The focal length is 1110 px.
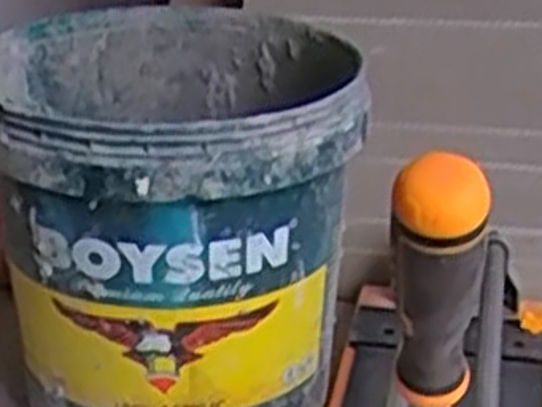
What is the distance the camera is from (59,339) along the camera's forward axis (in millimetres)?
823

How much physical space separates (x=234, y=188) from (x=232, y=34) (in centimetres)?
27.6

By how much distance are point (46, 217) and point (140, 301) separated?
0.287 feet

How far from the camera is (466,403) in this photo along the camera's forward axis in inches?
31.58

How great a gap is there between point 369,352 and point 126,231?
32.5 cm

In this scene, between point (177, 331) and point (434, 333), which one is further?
point (177, 331)

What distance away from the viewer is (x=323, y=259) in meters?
0.840

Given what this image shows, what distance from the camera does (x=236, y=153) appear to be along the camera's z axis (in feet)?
2.393

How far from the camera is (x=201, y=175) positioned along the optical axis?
0.724 meters

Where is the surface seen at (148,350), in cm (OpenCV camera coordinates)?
(-8.8, 10.5, 79.9)

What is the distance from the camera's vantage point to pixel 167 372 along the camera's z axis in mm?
811

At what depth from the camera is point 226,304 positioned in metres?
0.786

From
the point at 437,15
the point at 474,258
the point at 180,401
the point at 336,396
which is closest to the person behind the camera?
the point at 474,258

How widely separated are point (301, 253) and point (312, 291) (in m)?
0.049

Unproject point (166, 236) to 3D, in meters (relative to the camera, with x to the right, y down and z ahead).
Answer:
(-0.071, 0.022, 0.758)

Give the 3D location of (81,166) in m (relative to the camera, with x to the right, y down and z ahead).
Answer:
(-0.123, -0.024, 0.729)

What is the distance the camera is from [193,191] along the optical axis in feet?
2.379

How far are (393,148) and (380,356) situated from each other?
0.204 m

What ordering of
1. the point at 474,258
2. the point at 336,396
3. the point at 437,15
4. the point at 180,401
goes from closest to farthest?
the point at 474,258
the point at 180,401
the point at 336,396
the point at 437,15

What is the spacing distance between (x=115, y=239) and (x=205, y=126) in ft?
0.347

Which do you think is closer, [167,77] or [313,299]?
[313,299]

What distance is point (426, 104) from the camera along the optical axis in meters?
1.110
